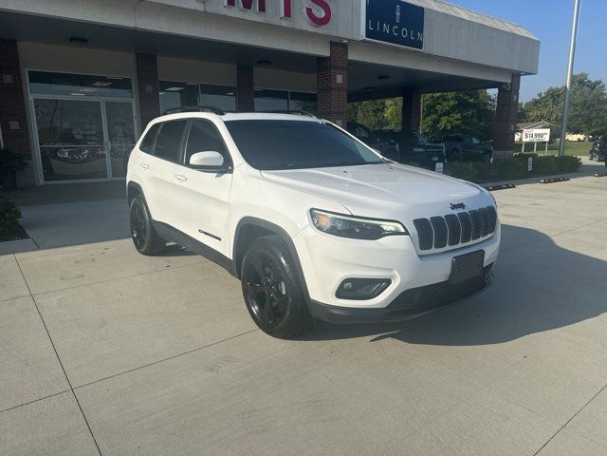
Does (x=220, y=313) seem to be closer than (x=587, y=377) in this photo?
No

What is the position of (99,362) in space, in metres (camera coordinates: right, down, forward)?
(-1.50, 0.99, 3.40)

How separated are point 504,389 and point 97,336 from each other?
10.2 ft

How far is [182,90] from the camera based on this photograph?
672 inches

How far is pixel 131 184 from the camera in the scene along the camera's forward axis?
6223 mm

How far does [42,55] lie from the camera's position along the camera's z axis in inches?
529

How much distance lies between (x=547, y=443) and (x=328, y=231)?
1.76 meters

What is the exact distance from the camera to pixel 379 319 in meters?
3.17

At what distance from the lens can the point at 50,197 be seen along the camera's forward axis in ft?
37.2

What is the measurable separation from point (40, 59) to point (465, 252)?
14.3m

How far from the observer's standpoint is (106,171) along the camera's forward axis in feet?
49.2

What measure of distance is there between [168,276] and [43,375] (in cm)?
211

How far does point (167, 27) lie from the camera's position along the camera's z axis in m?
10.6

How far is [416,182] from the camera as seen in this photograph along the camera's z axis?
12.6ft

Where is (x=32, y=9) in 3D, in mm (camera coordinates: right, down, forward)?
(-5294, -4255, 9031)

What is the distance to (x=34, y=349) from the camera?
3592 millimetres

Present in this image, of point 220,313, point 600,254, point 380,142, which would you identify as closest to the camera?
point 220,313

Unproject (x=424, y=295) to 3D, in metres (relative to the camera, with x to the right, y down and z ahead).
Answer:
(0.85, 0.48, 3.24)

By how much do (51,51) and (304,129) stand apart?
12138 millimetres

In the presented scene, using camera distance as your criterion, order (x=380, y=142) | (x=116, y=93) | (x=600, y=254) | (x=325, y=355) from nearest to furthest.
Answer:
(x=325, y=355) < (x=600, y=254) < (x=116, y=93) < (x=380, y=142)

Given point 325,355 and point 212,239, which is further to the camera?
point 212,239

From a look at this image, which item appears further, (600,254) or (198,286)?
(600,254)

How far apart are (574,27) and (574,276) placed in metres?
19.3
